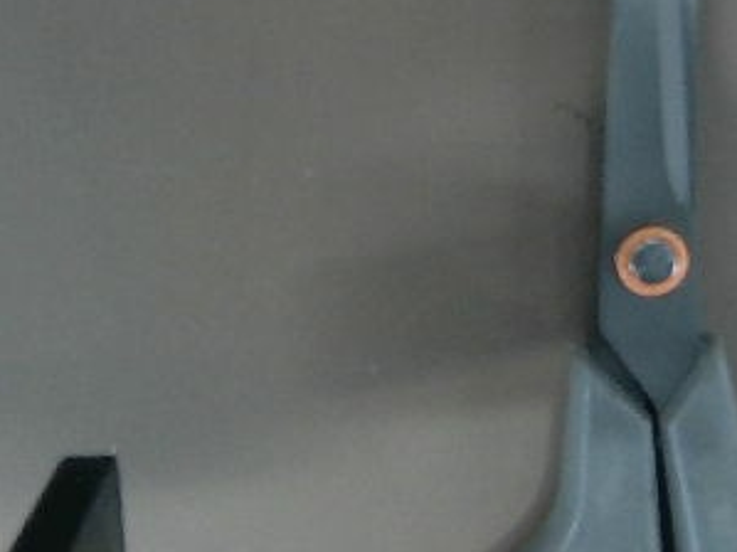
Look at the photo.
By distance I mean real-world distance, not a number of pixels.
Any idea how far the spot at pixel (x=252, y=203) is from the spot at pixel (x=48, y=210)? about 3.0 centimeters
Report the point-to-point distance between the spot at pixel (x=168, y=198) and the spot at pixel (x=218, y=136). about 1.2 centimeters
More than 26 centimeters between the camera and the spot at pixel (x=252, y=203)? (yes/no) no
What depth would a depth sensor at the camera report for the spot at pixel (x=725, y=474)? about 17.9 centimeters
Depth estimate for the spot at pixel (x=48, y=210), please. about 16.7 centimeters
